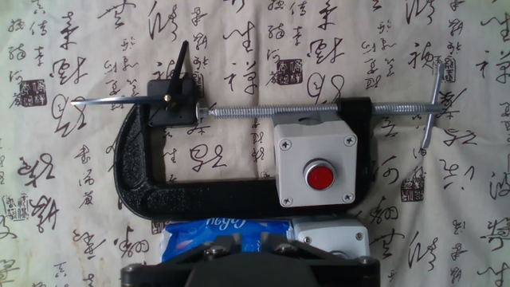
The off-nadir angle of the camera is 1 deg.
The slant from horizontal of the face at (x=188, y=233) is 33 deg.
